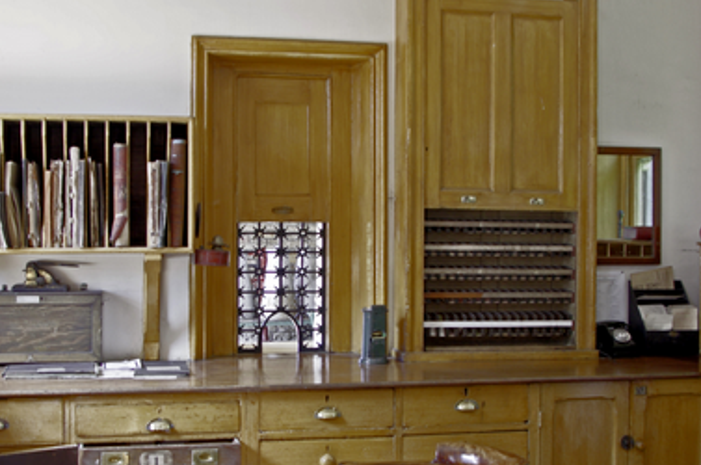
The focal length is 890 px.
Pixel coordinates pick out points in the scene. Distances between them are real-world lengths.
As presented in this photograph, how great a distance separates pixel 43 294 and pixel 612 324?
2.93 meters

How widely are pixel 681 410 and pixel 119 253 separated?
2.74 m

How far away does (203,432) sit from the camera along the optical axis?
3654 mm

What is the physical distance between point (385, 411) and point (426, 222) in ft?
3.71

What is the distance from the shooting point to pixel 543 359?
4.60m

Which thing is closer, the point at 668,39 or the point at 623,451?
the point at 623,451

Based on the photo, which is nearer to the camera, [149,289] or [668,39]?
[149,289]

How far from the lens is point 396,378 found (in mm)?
3936

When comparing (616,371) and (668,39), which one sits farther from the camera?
(668,39)

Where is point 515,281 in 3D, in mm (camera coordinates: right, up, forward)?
(863, -262, 4735)

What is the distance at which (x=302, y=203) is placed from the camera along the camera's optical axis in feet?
15.2

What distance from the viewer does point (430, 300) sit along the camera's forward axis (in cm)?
458

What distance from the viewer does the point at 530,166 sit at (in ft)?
15.3

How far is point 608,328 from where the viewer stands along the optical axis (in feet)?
15.6

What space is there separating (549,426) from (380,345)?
0.88 m

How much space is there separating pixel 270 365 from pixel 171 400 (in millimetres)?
734

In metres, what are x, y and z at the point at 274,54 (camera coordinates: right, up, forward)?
(-0.38, 0.88, 4.46)

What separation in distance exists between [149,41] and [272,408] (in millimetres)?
1893

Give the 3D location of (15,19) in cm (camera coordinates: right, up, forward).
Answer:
(-159, 101, 417)

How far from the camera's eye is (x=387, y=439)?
3848mm

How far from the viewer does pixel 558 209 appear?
185 inches
